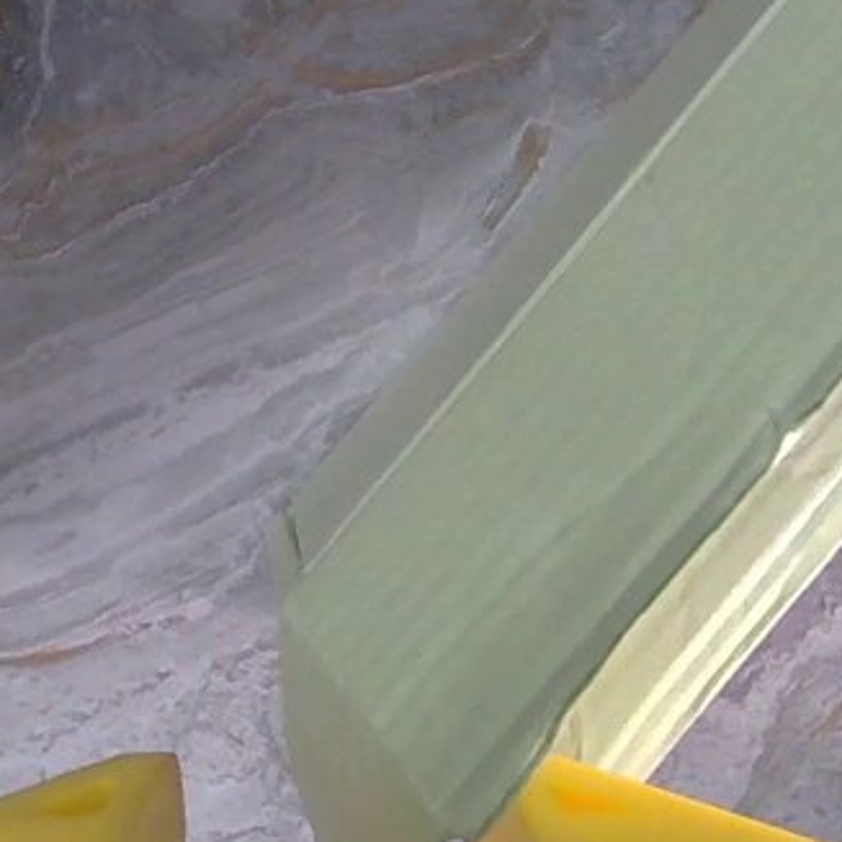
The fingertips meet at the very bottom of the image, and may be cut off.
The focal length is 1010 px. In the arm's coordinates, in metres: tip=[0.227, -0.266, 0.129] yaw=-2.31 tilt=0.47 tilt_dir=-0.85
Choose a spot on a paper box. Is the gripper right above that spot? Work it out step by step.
Paper box: at (686, 400)
Spot straight below the gripper: (294, 608)
Offset right in the picture ≈ 0.029 m
Offset up in the picture ≈ 0.036 m
Picture right, in the arm's axes = (cos(yaw), sin(yaw)) = (cos(-2.31), sin(-2.31)) = (-0.674, -0.739)
Picture up, in the arm's axes = (-sin(yaw), cos(yaw)) = (0.739, -0.674)
Move = offset right · picture right + offset up · picture up = 0.029 · (-0.674, -0.739) + 0.036 · (0.739, -0.674) = (0.007, -0.046) m
New position = tip + move = (0.227, -0.266) + (0.007, -0.046) = (0.234, -0.312) m
Distance to move = √(0.007² + (-0.046)²) = 0.047 m
Lined up (within 0.02 m)? 0.047 ≥ 0.02, so no
